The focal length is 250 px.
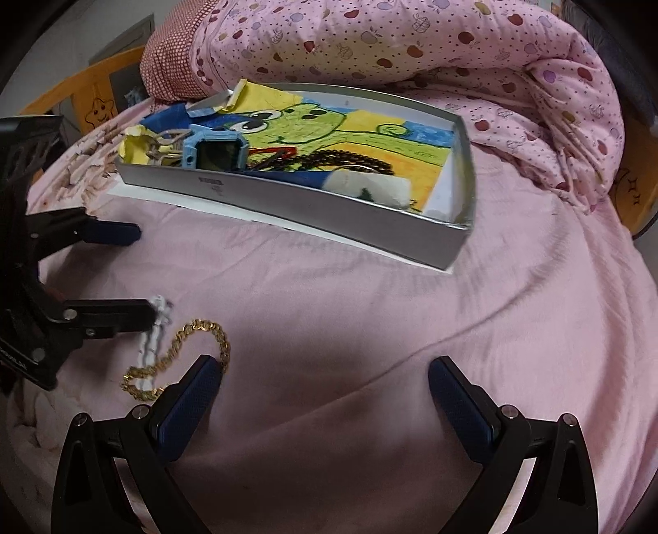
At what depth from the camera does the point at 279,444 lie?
84mm

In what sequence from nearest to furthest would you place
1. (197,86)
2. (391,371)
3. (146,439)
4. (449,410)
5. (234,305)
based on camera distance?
(146,439), (449,410), (391,371), (234,305), (197,86)

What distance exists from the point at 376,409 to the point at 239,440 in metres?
0.06

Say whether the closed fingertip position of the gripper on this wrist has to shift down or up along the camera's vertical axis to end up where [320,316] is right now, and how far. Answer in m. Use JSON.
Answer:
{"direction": "up", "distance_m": 0.022}

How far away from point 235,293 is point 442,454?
122mm

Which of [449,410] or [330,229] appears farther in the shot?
[330,229]

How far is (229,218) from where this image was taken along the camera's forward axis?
160mm

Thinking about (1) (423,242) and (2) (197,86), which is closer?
(1) (423,242)

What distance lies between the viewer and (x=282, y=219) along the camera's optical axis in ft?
0.52

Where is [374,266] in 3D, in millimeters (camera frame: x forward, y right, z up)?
(136, 27, 11)

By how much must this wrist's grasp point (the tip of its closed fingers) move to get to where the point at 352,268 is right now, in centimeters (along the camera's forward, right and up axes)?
(0.5, 1.4, 4.6)

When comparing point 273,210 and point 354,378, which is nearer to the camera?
point 354,378

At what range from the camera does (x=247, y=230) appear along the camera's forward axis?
0.497 feet

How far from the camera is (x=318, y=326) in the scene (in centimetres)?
11.5

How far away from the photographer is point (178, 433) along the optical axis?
64 millimetres

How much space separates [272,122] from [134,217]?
198 mm

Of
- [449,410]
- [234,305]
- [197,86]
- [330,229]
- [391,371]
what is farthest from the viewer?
[197,86]

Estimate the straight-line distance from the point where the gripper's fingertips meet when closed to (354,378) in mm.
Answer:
31

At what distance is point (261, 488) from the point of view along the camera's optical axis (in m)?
0.07

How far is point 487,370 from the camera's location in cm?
9.1

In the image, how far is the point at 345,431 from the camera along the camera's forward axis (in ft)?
0.28

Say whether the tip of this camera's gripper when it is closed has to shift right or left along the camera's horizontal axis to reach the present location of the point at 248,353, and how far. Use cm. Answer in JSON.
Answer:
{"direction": "left", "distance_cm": 3.6}

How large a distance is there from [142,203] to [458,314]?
26.2 cm

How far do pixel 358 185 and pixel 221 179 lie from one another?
91 millimetres

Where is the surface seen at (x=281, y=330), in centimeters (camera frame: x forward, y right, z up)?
(11.4, -2.0, -2.0)

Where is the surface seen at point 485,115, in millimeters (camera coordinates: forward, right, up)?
(218, 204, 218)

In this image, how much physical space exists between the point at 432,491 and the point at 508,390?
0.179 feet
